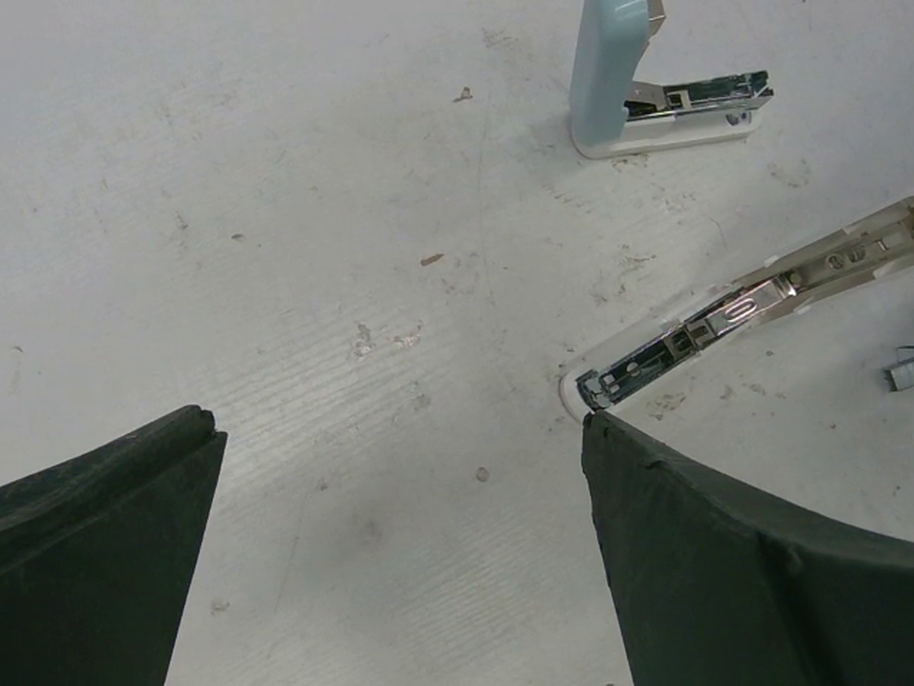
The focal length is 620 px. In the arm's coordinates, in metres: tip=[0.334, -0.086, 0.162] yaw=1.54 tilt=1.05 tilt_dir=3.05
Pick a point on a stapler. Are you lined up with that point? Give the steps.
Stapler: at (624, 115)
Where the gripper would land if it went straight down: (378, 436)
Offset right in the image: about 0.109 m
Offset up in the image: about 0.144 m
Image right, in the arm's axes = (cos(yaw), sin(yaw)) = (cos(1.54), sin(1.54)) = (0.031, 1.000)
Image up, in the arm's axes = (-sin(yaw), cos(yaw)) = (-1.000, 0.031)
Move = offset right * image right + offset up * image up = 0.109 * (0.031, 1.000) + 0.144 * (-1.000, 0.031) = (-0.141, 0.113) m
Goal = tip + move = (0.334, -0.086) + (-0.141, 0.113) = (0.193, 0.027) m
Distance to move = sqrt((-0.141)^2 + 0.113^2) = 0.181 m
Lined up (within 0.02 m)? 0.181 >= 0.02, so no
